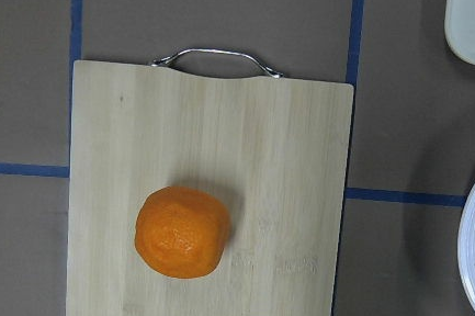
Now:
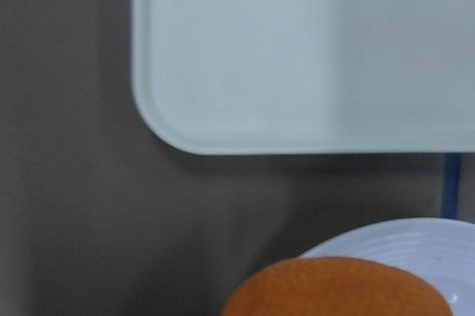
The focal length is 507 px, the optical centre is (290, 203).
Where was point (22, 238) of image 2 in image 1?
[375, 113]
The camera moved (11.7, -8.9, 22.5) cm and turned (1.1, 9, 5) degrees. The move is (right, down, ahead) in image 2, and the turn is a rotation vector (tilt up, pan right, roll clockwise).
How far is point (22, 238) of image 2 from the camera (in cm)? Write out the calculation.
Same point in image 1: (375, 113)
Lens distortion: small
Corrected for the turn = (375, 113) rotated by (-1.1, -9, -5) degrees = (287, 121)
Parallax in x = 287 - 22 = 265 px
Pixels from centre = 287 - 290 = -3 px
Depth = (focal length × move right - pixels from centre × move ahead) / parallax = (507 × 11.7 - (-3) × 22.5) / 265 = (5931.9 - (-67.5)) / 265 = 5999.4 / 265 = 22.6 cm
